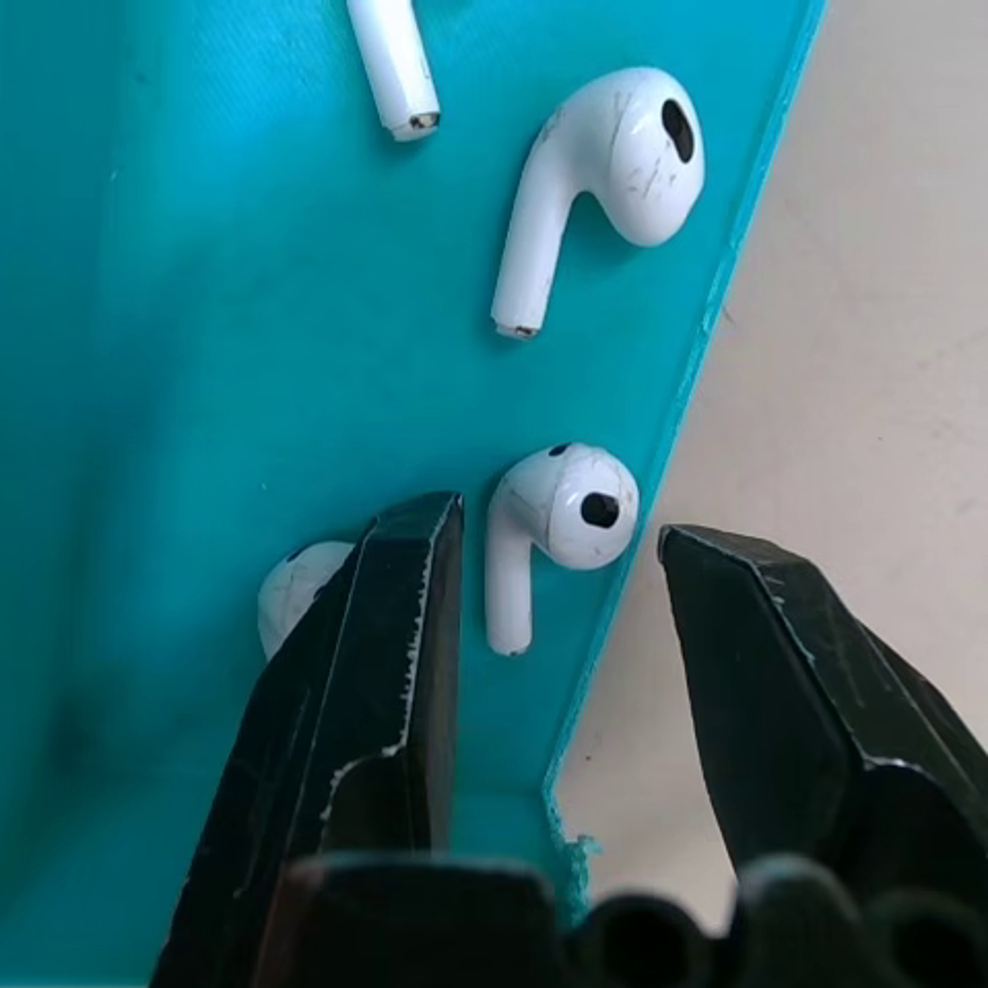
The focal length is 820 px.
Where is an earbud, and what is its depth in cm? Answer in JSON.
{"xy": [570, 500], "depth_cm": 9.0}
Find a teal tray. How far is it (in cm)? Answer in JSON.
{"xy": [225, 345], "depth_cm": 8.9}
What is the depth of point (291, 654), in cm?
6.7
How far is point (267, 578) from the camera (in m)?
0.097
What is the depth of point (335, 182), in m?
0.086
